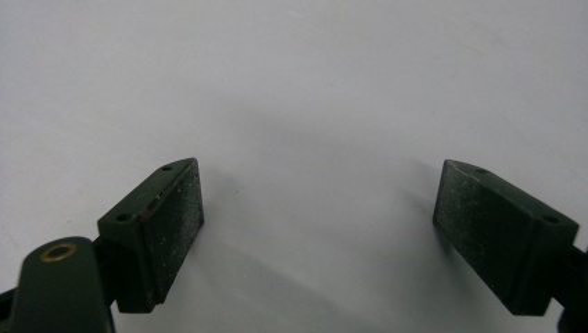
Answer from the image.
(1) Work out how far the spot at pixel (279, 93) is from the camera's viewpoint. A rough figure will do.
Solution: 128 mm.
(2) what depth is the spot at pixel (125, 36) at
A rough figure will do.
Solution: 140 mm.
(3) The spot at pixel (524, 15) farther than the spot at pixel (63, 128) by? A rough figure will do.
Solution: 35 mm.
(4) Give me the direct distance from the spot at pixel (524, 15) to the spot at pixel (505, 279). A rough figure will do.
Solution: 151 mm.
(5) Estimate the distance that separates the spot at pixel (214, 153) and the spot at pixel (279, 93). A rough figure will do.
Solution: 38 mm.
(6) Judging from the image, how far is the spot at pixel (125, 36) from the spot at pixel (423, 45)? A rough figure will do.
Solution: 140 mm.
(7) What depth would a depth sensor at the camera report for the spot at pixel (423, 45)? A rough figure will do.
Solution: 142 mm.
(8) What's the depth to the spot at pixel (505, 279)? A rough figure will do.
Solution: 67 mm.
